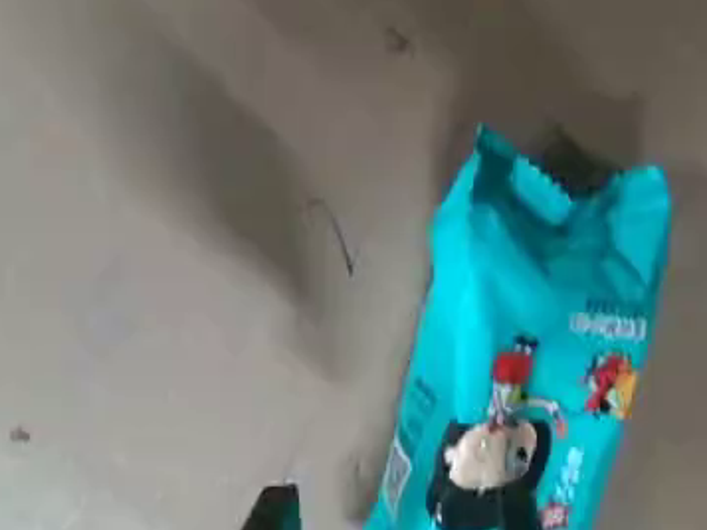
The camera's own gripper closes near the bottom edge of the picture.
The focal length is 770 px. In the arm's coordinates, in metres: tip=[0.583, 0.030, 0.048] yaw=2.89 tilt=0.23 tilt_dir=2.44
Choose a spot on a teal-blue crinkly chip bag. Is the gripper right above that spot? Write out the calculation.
Teal-blue crinkly chip bag: at (513, 436)
Going straight down, the gripper lands at: (386, 466)
Error right in the picture ~ 0.026 m
Error up in the picture ~ 0.013 m
Picture right, in the arm's axes = (cos(yaw), sin(yaw)) = (cos(2.89), sin(2.89)) = (-0.969, 0.249)
Picture up, in the arm's axes = (-sin(yaw), cos(yaw)) = (-0.249, -0.969)
Move = error right * picture right + error up * picture up = 0.026 * (-0.969, 0.249) + 0.013 * (-0.249, -0.969) = (-0.028, -0.006) m
Goal = tip + move = (0.583, 0.030) + (-0.028, -0.006) = (0.555, 0.024) m
Distance to move = sqrt((-0.028)**2 + (-0.006)**2) = 0.029 m
Lined up (within 0.02 m)? 0.029 >= 0.02, so no
